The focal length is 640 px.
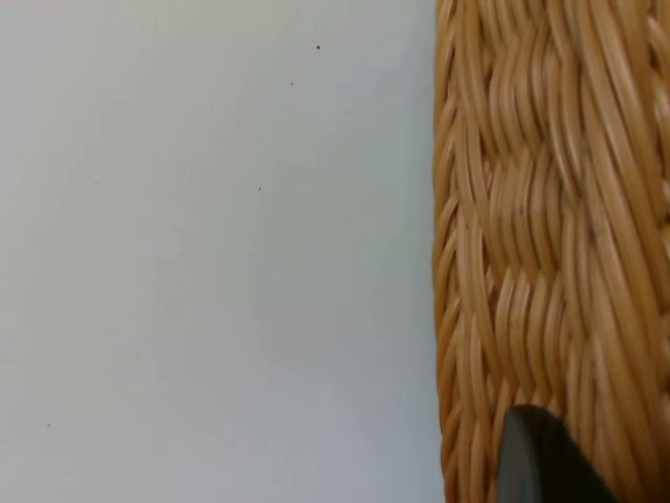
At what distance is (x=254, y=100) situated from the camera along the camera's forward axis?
27.8 cm

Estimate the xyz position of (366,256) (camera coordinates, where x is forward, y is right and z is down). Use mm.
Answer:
(304, 13, -3)

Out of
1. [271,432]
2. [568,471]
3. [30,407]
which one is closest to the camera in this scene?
[568,471]

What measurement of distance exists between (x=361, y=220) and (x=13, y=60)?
155mm

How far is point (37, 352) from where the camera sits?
0.24 metres

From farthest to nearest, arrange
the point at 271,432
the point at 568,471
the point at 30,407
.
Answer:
the point at 271,432
the point at 30,407
the point at 568,471

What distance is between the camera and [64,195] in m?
0.24

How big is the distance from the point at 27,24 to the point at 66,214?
7.0 cm

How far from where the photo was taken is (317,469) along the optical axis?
29.2 centimetres

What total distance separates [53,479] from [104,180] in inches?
4.45

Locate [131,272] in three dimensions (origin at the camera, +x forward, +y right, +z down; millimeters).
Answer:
(253, -81, 4)

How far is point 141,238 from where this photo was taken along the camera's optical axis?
255 mm

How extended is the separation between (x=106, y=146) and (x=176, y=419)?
112mm

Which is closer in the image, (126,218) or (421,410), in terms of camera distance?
(126,218)

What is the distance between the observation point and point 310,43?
0.29m

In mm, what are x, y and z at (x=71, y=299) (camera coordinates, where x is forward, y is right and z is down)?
(243, -100, 14)

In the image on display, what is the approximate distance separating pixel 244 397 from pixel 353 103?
0.469 feet

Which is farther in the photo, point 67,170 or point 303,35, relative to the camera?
point 303,35

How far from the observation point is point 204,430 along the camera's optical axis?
0.27 metres

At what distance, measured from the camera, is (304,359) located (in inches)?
11.36

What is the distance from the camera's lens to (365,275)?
304 mm

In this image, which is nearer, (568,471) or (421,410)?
(568,471)

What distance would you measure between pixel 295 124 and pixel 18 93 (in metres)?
0.11
